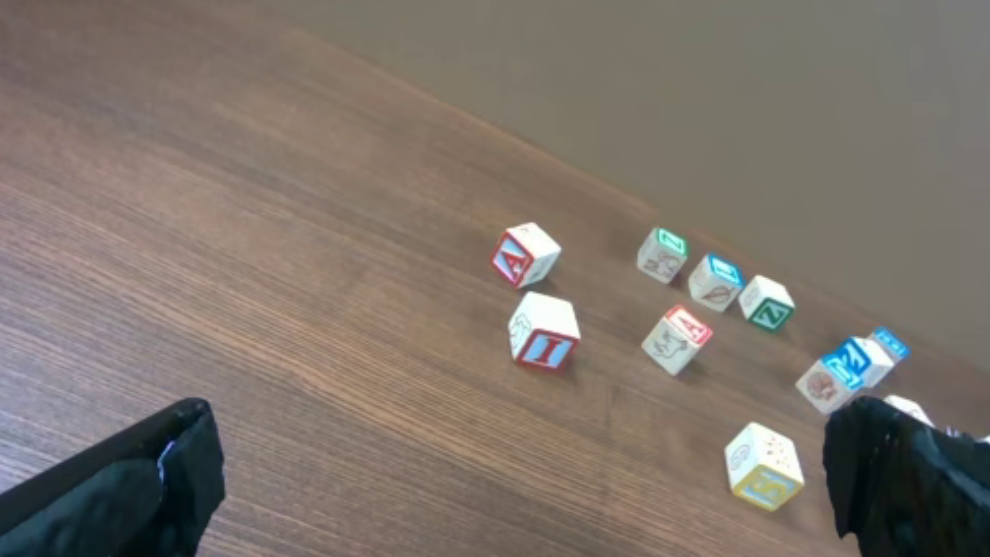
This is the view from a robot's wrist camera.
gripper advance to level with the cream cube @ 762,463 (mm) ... 178
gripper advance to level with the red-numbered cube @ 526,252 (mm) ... 287
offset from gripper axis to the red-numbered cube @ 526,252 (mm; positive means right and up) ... -6, -136
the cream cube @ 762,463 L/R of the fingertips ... right
